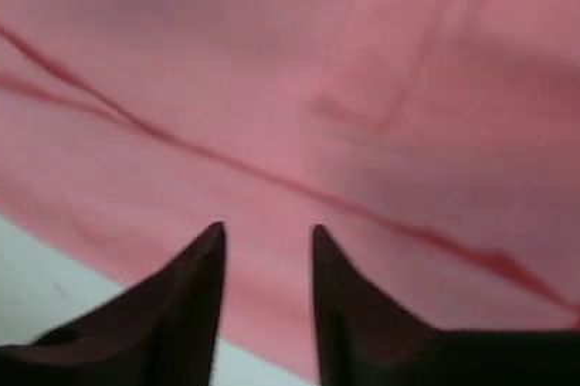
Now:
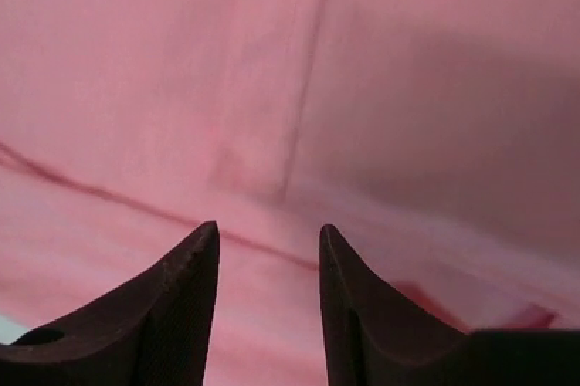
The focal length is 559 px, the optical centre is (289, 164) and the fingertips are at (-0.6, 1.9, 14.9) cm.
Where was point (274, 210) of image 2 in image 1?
[372, 172]
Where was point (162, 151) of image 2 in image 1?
[269, 111]
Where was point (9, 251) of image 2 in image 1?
[105, 206]
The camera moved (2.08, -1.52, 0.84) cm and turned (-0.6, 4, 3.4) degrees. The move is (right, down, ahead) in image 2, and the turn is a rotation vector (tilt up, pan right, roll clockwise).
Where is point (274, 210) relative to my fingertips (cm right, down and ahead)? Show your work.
Match in image 1: (372, 172)
Lens distortion: small
Without the rotation = (372, 172) rotated by (0.6, -4, -3.4) degrees = (333, 162)
Parallax in x = 333 − 274 = 59 px
Pixels from centre = 333 − 289 = 44 px
Depth = (focal length × move right − pixels from centre × move ahead) / parallax = (559 × 2.08 − 44 × 0.84) / 59 = (1162.72 − 36.96) / 59 = 1125.76 / 59 = 19.1 cm
Right of the camera = (x − centre x) × depth / focal length = (274 − 289) × 19.1 / 559 = -0.5 cm
Down from the camera = (y − centre y) × depth / focal length = (210 − 164) × 19.1 / 559 = 1.6 cm
Offset = (right, down, depth) − fingertips = (-0.5, 1.6, 19.1) − (-0.6, 1.9, 14.9) = (0.1, -0.3, 4.2) cm
Would the fingertips close on that exact spot? no
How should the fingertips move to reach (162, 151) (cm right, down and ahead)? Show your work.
Match in image 1: (269, 111)
Lens distortion: small
Without the rotation = (269, 111) rotated by (0.6, -4, -3.4) degrees = (226, 107)
Parallax in x = 226 − 162 = 64 px
Pixels from centre = 226 − 289 = -63 px
Depth = (focal length × move right − pixels from centre × move ahead) / parallax = (559 × 2.08 − (-63) × 0.84) / 64 = (1162.72 − (-52.92)) / 64 = 1215.64 / 64 = 19.0 cm
Right of the camera = (x − centre x) × depth / focal length = (162 − 289) × 19.0 / 559 = -4.3 cm
Down from the camera = (y − centre y) × depth / focal length = (151 − 164) × 19.0 / 559 = -0.4 cm
Offset = (right, down, depth) − fingertips = (-4.3, -0.4, 19.0) − (-0.6, 1.9, 14.9) = (-3.7, -2.3, 4.1) cm
Would the fingertips close on that exact spot? no
